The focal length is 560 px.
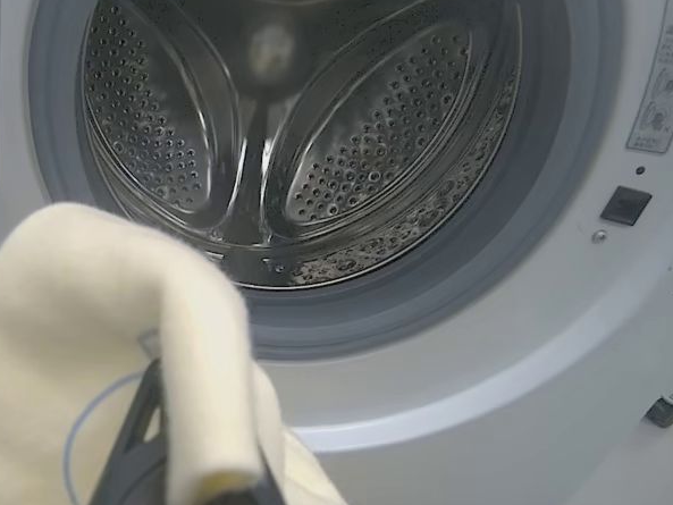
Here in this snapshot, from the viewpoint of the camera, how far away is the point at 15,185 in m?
0.32

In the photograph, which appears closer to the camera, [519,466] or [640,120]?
[640,120]

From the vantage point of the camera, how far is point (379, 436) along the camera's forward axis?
1.410 ft

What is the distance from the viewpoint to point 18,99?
29.2 centimetres

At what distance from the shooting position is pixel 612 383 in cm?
42.3

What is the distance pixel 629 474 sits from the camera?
3.159 feet

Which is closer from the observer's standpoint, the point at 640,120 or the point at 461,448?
the point at 640,120

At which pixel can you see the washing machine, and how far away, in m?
(594, 375), 0.418 m

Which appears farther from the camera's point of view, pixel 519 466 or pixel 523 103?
pixel 519 466

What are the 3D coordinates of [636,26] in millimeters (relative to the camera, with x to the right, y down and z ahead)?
(147, -113, 333)

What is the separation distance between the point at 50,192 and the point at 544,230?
302 millimetres

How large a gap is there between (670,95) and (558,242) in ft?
0.31

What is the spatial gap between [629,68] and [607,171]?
0.06m

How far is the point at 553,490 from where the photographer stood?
0.47 metres

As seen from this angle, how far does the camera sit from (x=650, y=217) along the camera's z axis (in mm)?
384

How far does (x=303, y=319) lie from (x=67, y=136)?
20.0 cm

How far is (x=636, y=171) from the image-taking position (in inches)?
14.56

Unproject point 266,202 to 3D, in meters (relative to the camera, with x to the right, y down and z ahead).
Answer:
(-0.078, -0.055, 0.629)
